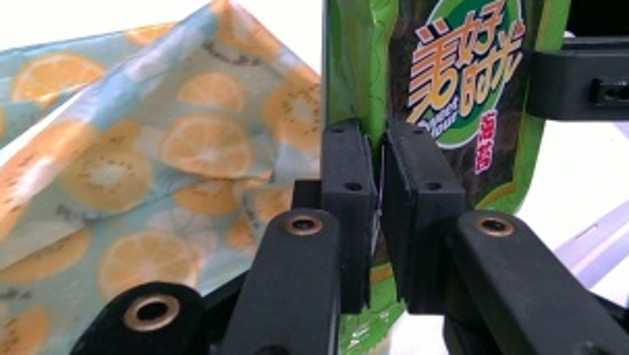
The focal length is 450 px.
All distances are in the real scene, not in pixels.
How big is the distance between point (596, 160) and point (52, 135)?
0.433 metres

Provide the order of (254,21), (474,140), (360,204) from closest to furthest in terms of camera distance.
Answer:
(360,204) → (474,140) → (254,21)

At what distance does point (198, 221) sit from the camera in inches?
10.40

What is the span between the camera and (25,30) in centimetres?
32.1

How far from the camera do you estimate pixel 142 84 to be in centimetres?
18.4

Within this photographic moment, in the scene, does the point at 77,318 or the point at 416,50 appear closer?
the point at 416,50

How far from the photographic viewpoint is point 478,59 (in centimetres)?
13.9

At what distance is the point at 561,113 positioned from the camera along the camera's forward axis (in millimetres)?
149

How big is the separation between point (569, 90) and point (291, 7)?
1.064ft

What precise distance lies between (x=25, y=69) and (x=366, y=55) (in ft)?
0.745

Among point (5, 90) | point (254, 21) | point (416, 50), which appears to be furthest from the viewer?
point (5, 90)

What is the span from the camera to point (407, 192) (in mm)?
81

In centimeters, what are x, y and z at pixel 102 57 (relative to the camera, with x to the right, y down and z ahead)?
(-12.3, -7.0, 26.6)

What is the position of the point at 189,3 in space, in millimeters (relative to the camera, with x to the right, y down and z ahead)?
(-106, -149, 385)

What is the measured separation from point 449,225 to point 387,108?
3.8 cm

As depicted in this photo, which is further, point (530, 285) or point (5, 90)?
point (5, 90)

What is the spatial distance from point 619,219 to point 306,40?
0.313 m

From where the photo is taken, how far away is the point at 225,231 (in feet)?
0.870

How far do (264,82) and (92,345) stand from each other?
0.190 meters

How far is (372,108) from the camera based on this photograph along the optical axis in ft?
0.338

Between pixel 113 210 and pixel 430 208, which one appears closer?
pixel 430 208

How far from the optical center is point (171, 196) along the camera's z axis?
26.5 centimetres

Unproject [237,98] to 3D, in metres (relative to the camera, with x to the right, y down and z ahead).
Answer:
(-0.041, -0.042, 0.242)
